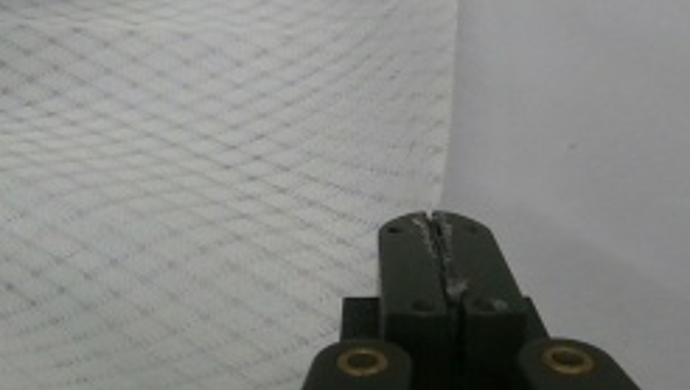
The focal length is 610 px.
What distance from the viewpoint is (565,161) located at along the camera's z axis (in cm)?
14.0

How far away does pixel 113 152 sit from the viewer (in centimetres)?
16.7

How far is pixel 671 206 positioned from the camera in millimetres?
129

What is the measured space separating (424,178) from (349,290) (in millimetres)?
33

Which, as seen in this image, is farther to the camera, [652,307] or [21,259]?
[21,259]

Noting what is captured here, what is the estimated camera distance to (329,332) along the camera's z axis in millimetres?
119

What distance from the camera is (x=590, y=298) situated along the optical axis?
0.123 m

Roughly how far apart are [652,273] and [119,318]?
113 mm

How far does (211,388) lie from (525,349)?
0.230 feet

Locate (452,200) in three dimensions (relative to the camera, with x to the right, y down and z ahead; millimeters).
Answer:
(25, 1, 139)

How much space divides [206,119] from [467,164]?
72 millimetres

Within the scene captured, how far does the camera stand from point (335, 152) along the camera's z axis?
0.151 meters

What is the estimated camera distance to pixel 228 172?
155 mm

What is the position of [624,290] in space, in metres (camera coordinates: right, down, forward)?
(0.059, 0.020, 0.122)

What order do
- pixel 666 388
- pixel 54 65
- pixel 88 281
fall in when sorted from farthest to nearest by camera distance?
pixel 54 65, pixel 88 281, pixel 666 388

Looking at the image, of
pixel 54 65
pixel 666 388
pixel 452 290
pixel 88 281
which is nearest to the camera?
pixel 452 290

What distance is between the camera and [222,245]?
0.455ft

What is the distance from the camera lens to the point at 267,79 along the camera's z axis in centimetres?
17.1

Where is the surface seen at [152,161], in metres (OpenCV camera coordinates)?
(-0.049, -0.008, 0.164)

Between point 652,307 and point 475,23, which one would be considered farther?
point 475,23

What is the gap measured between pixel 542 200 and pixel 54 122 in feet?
0.435

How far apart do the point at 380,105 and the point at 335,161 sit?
2.2 centimetres

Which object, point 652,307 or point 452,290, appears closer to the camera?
point 452,290
